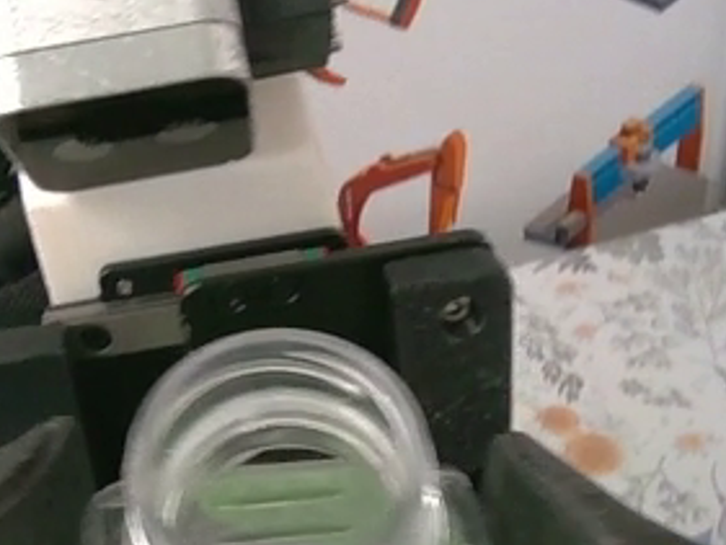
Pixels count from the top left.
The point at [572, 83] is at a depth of ninety centimetres.
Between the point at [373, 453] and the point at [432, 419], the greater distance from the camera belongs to the point at [432, 419].
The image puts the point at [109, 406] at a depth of twenty centimetres.
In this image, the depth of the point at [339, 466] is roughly fourteen centimetres.
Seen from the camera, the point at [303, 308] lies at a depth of nineteen centimetres.
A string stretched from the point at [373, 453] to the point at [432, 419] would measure five centimetres.
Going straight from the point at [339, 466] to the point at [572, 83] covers eighty centimetres.
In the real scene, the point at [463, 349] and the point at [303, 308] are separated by three centimetres, point to point.
